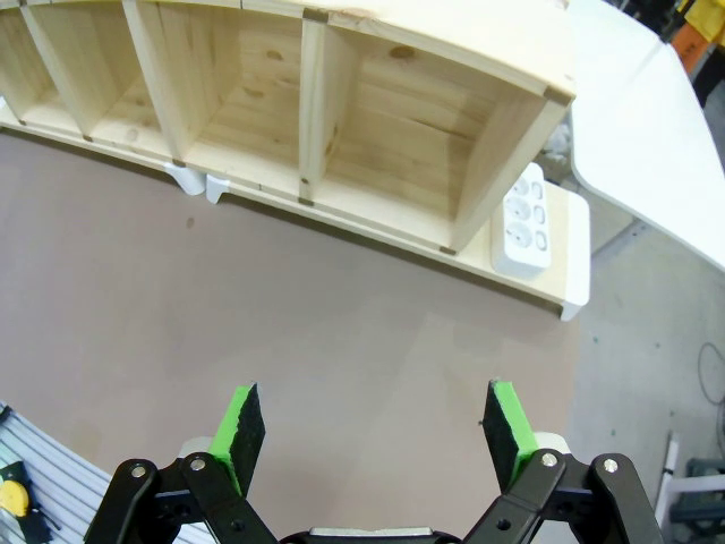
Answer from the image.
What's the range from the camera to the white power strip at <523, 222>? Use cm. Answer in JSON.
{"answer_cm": 51.3}
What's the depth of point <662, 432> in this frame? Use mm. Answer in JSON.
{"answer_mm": 1457}
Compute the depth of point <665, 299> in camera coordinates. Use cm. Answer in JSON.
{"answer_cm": 173.0}
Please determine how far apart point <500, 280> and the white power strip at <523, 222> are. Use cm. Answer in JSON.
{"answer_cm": 8.4}
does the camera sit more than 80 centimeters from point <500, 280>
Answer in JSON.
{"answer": false}
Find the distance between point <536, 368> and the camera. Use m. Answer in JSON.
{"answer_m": 0.534}
